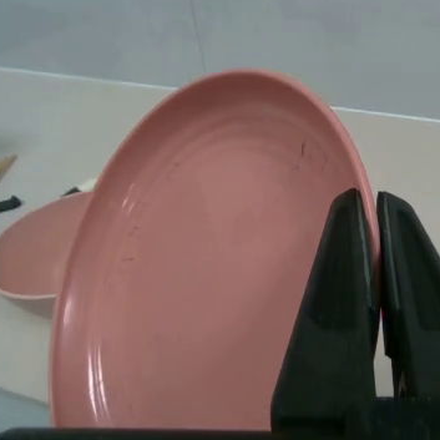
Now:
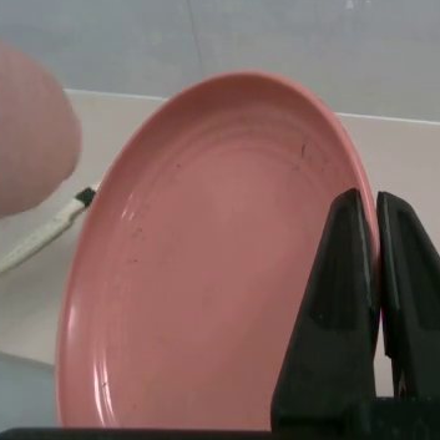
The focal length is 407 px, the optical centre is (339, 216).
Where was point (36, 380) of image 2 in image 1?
[2, 412]
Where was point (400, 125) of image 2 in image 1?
[410, 122]
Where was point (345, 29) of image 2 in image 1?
[353, 18]
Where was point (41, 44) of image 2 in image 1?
[32, 26]
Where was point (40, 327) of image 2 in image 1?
[11, 348]
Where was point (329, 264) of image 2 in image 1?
on the gripper
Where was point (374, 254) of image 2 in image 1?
on the gripper
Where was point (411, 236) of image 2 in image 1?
on the gripper
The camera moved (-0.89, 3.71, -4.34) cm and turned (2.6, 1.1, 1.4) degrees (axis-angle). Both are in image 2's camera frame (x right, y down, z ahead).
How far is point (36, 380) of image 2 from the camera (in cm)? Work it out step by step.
Same point in image 1: (2, 412)
Lens distortion: too large to triangulate
Depth by eye ≈ 37.1 cm
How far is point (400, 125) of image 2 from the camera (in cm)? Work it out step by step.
Same point in image 1: (410, 122)
Lens distortion: small
Corrected for the turn = (410, 122) rotated by (-2.6, -1.1, -1.4) degrees = (399, 140)
Disparity in y = 140 - 125 = 15 px
Pixels from centre = 140 - 216 = -76 px
Depth = (focal length * move down - pixels from centre * move ahead) / disparity = (407 * 3.71 - (-76) * (-4.34)) / 15 = (1509.97 - 329.84) / 15 = 1180.13 / 15 = 78.7 cm
